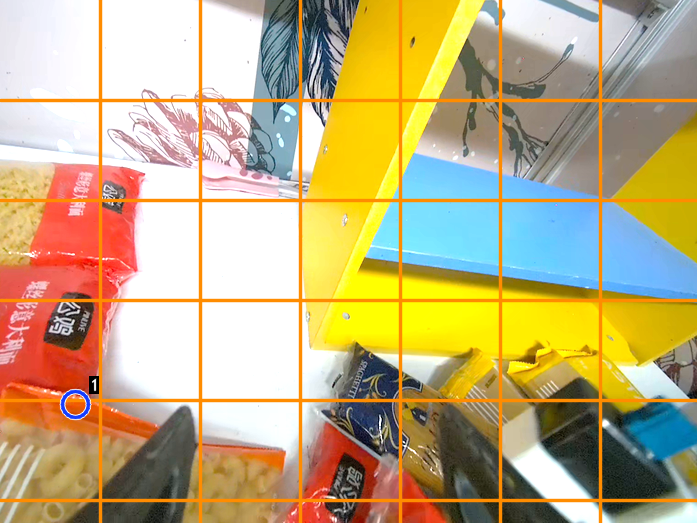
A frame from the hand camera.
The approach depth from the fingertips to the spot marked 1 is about 7 cm.
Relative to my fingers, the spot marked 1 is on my left.
